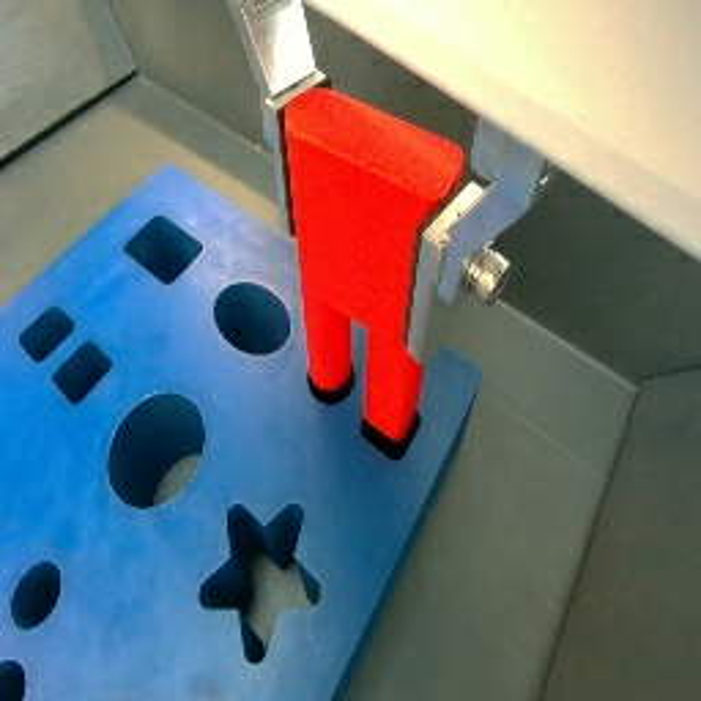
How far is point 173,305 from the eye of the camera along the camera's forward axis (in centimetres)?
22.8

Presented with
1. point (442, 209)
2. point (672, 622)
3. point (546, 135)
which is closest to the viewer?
point (546, 135)

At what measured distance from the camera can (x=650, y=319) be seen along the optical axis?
234mm

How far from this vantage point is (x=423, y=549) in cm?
21.6

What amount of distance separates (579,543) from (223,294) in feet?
0.687

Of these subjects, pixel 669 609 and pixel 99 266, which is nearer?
pixel 669 609

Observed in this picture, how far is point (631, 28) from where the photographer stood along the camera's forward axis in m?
0.062

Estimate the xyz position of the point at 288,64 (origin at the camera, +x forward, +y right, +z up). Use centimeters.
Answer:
(12.7, -1.6, 6.4)

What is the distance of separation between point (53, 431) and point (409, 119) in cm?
23.8

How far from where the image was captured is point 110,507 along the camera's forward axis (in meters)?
0.179

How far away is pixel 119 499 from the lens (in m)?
0.183

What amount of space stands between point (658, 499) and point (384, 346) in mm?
150

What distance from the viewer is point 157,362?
8.34 inches

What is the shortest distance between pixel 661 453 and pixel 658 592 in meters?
0.059

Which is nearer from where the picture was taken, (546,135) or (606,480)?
(546,135)

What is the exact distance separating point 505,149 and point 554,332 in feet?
0.695

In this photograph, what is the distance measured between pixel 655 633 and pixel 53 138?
505 millimetres

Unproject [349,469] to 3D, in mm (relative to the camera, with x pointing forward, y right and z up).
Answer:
(183, 3, -38)

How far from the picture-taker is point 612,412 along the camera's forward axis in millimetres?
246

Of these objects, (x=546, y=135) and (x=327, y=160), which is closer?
(x=546, y=135)

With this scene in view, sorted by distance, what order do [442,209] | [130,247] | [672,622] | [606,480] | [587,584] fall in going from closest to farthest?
[442,209]
[672,622]
[587,584]
[606,480]
[130,247]

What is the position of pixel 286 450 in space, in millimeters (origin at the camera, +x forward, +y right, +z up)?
(188, -25, -33)

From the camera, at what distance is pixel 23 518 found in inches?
7.01
